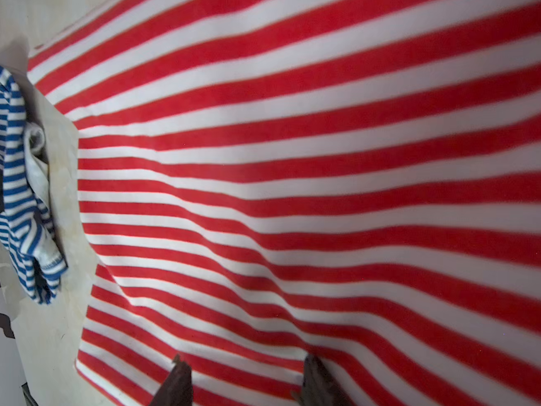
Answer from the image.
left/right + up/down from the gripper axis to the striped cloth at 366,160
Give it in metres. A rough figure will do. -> right by 0.03 m / up by 0.07 m
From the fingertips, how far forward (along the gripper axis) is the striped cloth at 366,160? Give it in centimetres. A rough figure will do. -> 1 cm
